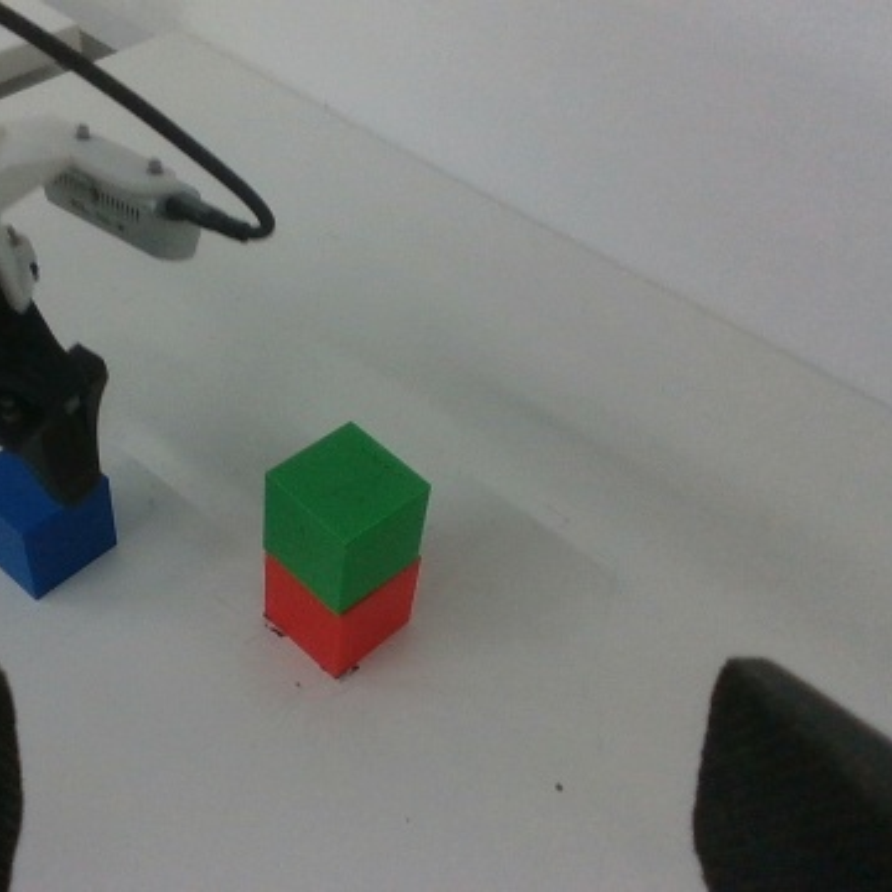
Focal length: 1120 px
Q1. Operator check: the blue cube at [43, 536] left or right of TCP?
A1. Looks like left.

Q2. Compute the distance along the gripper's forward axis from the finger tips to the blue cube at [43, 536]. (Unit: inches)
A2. Around 14.4 inches forward.

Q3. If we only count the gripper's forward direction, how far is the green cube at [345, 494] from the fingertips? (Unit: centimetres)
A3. It's 32.3 centimetres.

